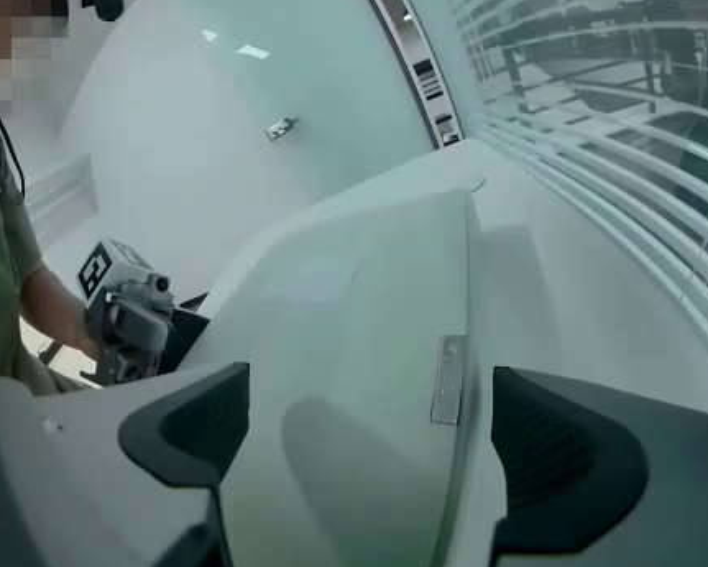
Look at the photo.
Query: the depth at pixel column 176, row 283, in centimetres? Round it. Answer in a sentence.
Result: The camera sees pixel column 176, row 283 at a depth of 243 centimetres.
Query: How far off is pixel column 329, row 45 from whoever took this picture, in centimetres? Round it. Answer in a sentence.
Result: Looking through the camera, pixel column 329, row 45 is about 97 centimetres away.
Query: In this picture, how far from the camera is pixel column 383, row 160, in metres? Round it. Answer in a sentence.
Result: Along the camera's viewing axis, pixel column 383, row 160 is 1.38 metres out.
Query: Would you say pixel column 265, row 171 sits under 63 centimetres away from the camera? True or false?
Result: False.
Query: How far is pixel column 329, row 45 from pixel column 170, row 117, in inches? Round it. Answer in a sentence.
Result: The direct distance between pixel column 329, row 45 and pixel column 170, row 117 works out to 49 inches.
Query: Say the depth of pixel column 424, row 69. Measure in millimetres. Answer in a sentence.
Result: The distance between the lens and pixel column 424, row 69 is 1120 millimetres.
